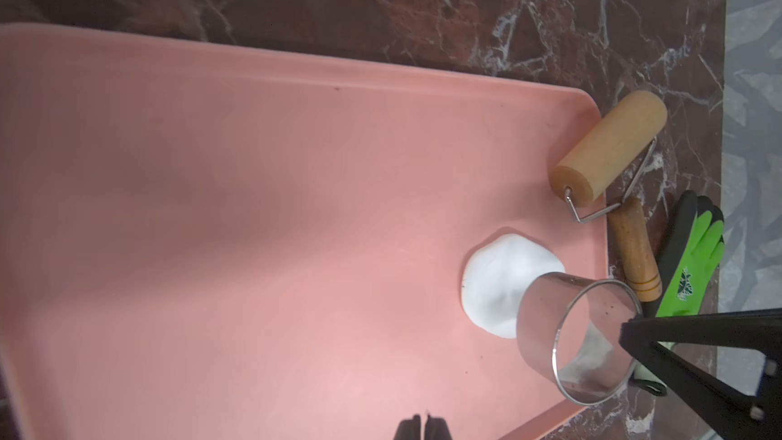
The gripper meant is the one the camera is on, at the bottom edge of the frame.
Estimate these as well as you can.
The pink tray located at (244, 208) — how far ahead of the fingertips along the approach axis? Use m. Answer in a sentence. Ignoring sideways offset, the pink tray located at (244, 208) is ahead of the fingertips along the tool axis by 0.089 meters.
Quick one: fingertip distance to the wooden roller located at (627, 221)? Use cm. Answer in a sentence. The gap between the jaw tips and the wooden roller located at (627, 221) is about 27.5 centimeters.
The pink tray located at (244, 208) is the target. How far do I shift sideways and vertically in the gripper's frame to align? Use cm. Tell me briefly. You'd move 9.0 centimeters to the left and 4.1 centimeters up.
